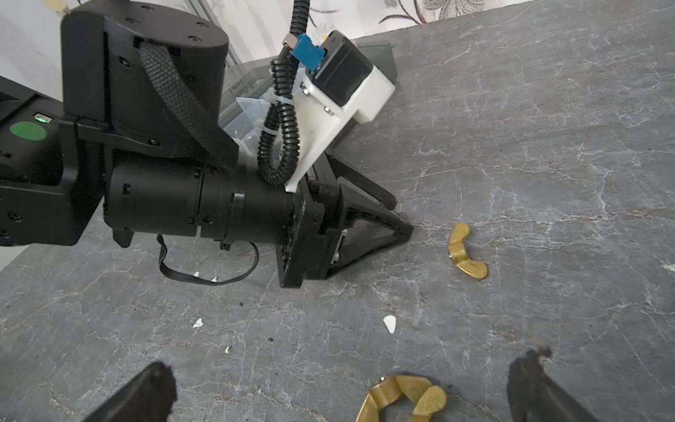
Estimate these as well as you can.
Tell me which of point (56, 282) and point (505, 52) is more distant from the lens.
Point (56, 282)

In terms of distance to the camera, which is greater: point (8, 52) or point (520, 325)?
Point (8, 52)

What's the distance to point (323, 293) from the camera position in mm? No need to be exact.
278 millimetres

